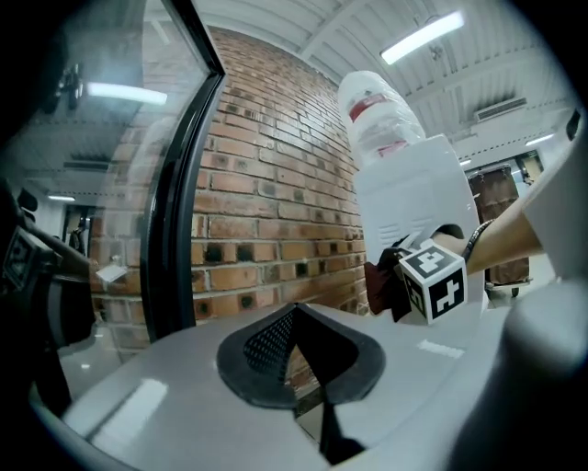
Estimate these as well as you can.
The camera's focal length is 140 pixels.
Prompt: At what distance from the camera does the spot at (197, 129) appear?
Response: 15.3 centimeters

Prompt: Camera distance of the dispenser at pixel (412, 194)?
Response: 24.8 centimeters

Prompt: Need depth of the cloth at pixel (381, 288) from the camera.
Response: 26.1 centimeters

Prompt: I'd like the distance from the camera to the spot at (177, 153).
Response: 13.8 centimeters

